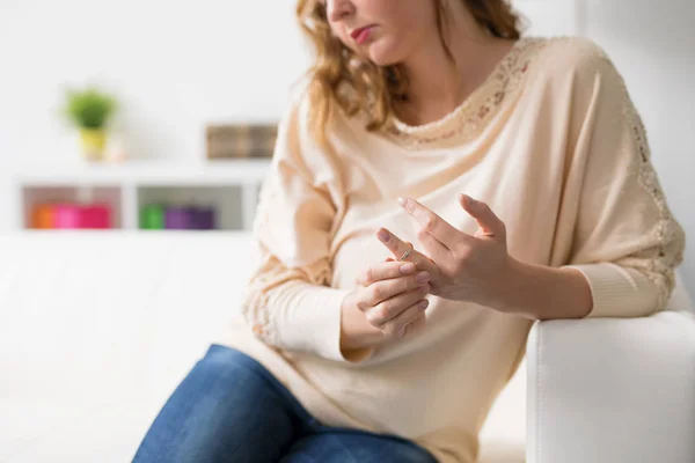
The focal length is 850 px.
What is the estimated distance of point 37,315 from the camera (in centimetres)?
185

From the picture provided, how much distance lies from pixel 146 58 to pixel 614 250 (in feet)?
11.4

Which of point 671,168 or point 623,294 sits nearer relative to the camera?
point 623,294

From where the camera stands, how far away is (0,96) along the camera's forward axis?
4.36 meters

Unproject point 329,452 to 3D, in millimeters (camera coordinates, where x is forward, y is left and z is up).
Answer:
(1179, 25, -308)

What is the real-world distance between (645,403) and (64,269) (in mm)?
1359

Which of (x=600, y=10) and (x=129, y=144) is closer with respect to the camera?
(x=600, y=10)

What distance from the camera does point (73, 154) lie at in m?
4.40

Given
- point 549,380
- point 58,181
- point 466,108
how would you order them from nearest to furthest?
point 549,380
point 466,108
point 58,181

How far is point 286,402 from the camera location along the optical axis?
49.9 inches

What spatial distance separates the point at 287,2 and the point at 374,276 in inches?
128

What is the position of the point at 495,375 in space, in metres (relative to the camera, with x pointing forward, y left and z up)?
(1.25, -0.22, -0.21)

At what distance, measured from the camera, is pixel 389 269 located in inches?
40.4

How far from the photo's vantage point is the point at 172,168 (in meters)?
3.88

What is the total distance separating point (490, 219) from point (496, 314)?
0.25 meters

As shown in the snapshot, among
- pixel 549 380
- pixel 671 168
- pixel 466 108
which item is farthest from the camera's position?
pixel 671 168

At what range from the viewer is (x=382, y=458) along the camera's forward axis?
115 centimetres

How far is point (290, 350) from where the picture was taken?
1301 mm

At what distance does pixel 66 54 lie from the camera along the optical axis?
429 cm

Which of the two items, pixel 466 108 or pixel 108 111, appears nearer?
pixel 466 108

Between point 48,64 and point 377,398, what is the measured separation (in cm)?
364

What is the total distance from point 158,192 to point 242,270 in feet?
7.83

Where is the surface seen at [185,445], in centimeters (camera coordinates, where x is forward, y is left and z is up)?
(116, 22, -29)
